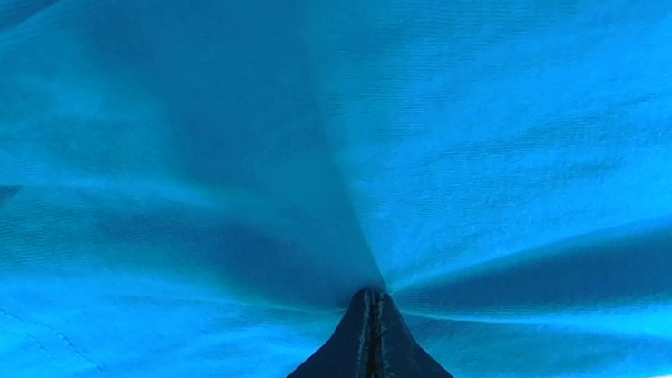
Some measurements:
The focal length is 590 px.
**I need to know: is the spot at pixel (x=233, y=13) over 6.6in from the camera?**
no

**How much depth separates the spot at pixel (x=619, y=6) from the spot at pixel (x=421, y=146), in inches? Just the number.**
0.8

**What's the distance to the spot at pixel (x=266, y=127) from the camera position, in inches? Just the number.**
4.3

